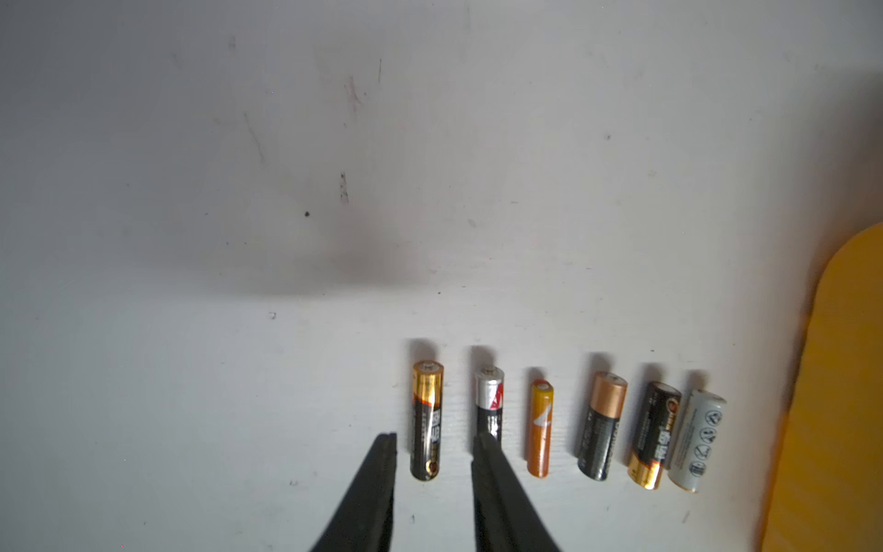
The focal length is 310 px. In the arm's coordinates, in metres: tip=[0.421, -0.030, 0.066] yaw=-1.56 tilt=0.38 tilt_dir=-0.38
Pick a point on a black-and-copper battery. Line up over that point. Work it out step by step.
Black-and-copper battery: at (651, 443)
Spot straight below the gripper: (424, 383)
Gap right in the image ≈ 0.115 m
Gap up in the image ≈ -0.038 m
Image right, in the arm's axes = (cos(yaw), sin(yaw)) = (cos(-1.56), sin(-1.56)) = (0.011, -1.000)
Image up, in the arm's axes = (-sin(yaw), cos(yaw)) = (1.000, 0.011)
Move = gap right * image right + gap up * image up = 0.115 * (0.011, -1.000) + (-0.038) * (1.000, 0.011) = (-0.037, -0.115) m
New position = tip + move = (0.421, -0.030) + (-0.037, -0.115) = (0.384, -0.145) m
Length of the move = sqrt((-0.037)^2 + (-0.115)^2) = 0.121 m
Lined up before moving (within 0.02 m)? 0.121 >= 0.02, so no
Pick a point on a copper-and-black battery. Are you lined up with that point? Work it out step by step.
Copper-and-black battery: at (608, 386)
Spot straight below the gripper: (424, 383)
Gap right in the image ≈ 0.089 m
Gap up in the image ≈ -0.009 m
Image right, in the arm's axes = (cos(yaw), sin(yaw)) = (cos(-1.56), sin(-1.56)) = (0.011, -1.000)
Image up, in the arm's axes = (-sin(yaw), cos(yaw)) = (1.000, 0.011)
Move = gap right * image right + gap up * image up = 0.089 * (0.011, -1.000) + (-0.009) * (1.000, 0.011) = (-0.008, -0.089) m
New position = tip + move = (0.421, -0.030) + (-0.008, -0.089) = (0.413, -0.119) m
Length of the move = sqrt((-0.008)^2 + (-0.089)^2) = 0.089 m
Lined up (within 0.02 m)? 0.089 >= 0.02, so no
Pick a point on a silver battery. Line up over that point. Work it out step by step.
Silver battery: at (703, 415)
Spot straight below the gripper: (424, 383)
Gap right in the image ≈ 0.143 m
Gap up in the image ≈ -0.027 m
Image right, in the arm's axes = (cos(yaw), sin(yaw)) = (cos(-1.56), sin(-1.56)) = (0.011, -1.000)
Image up, in the arm's axes = (-sin(yaw), cos(yaw)) = (1.000, 0.011)
Move = gap right * image right + gap up * image up = 0.143 * (0.011, -1.000) + (-0.027) * (1.000, 0.011) = (-0.025, -0.143) m
New position = tip + move = (0.421, -0.030) + (-0.025, -0.143) = (0.396, -0.173) m
Length of the move = sqrt((-0.025)^2 + (-0.143)^2) = 0.145 m
Lined up before moving (within 0.02 m)? 0.145 >= 0.02, so no
